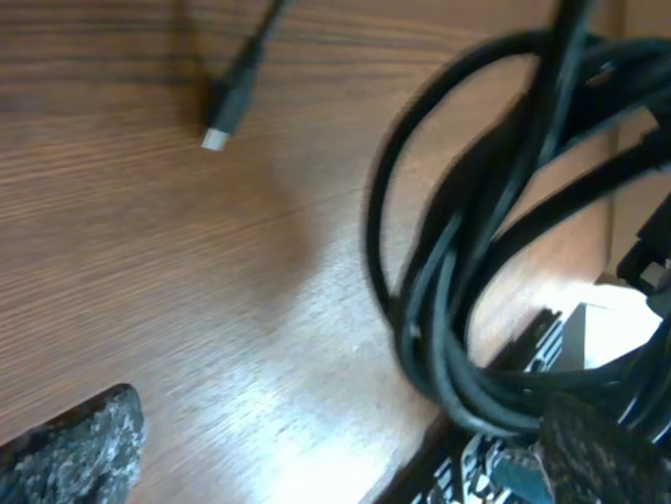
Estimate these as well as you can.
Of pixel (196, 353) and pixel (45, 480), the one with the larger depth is pixel (196, 353).
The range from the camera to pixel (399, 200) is 32.9cm.
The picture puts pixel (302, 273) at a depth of 27.0cm.
